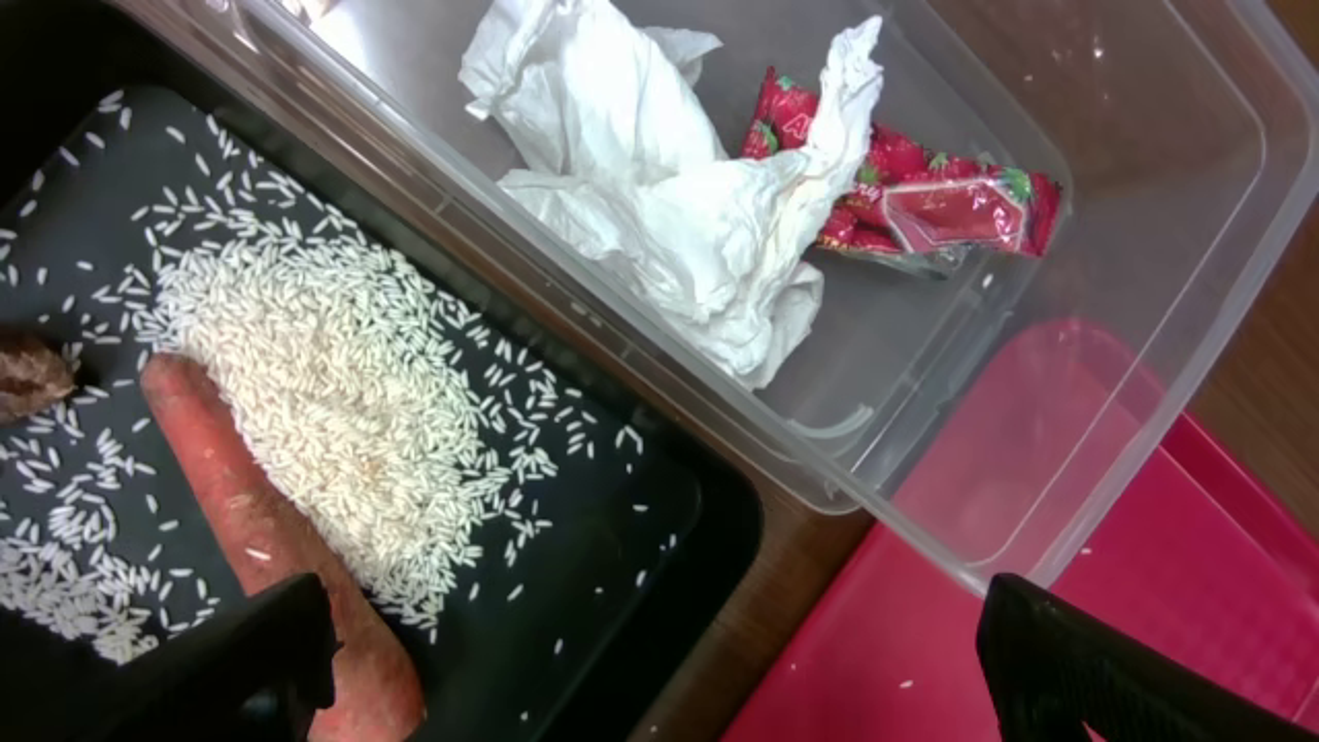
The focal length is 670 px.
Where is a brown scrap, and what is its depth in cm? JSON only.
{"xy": [31, 372], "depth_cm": 20.3}
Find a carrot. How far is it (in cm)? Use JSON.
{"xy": [246, 514], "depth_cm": 21.3}
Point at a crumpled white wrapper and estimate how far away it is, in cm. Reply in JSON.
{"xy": [660, 186], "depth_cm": 21.3}
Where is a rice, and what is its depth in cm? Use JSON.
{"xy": [353, 392], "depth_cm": 23.5}
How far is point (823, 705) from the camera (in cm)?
28.8
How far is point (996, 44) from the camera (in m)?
0.271
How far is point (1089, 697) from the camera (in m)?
0.072
